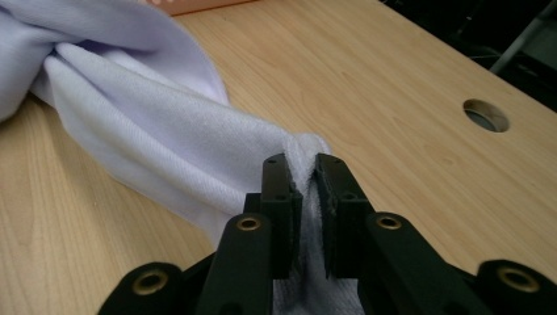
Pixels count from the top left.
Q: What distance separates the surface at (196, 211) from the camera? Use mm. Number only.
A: 182
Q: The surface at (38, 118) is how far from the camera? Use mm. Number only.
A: 220
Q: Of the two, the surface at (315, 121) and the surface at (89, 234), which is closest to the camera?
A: surface at (89, 234)
